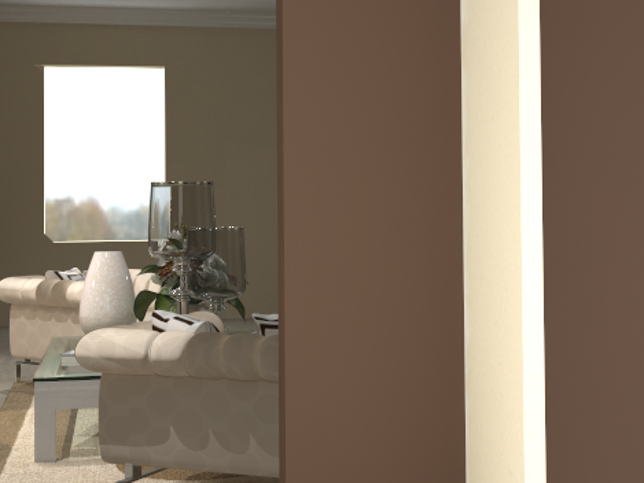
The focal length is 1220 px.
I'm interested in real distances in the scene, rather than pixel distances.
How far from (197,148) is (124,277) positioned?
13.4 feet

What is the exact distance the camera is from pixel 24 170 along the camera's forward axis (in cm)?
923

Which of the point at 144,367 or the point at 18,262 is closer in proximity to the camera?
the point at 144,367

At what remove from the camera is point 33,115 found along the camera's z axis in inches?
363

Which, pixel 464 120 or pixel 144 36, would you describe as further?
pixel 144 36

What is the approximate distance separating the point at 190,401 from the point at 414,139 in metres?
2.71

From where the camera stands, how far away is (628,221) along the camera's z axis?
95 cm

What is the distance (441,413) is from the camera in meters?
0.93

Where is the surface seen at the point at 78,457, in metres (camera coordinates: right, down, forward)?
(-0.86, 0.76, 4.46)

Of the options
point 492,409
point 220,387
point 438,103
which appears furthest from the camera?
point 220,387

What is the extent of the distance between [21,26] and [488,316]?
881 cm

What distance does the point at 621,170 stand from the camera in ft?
3.10

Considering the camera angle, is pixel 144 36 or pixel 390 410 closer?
pixel 390 410

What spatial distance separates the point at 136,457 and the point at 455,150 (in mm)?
2859

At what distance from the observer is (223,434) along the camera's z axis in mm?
3491

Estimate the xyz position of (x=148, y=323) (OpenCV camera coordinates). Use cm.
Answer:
(-53, 25, 383)

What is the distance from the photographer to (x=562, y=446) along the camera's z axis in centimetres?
95

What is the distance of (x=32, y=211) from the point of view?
30.4 ft

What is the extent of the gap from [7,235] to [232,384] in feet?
20.1

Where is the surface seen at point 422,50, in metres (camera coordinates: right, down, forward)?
(0.08, -0.15, 0.92)

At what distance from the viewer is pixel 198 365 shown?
11.4 ft

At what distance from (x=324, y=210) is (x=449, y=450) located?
8.1 inches

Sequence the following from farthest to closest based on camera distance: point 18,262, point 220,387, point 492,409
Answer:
point 18,262, point 220,387, point 492,409
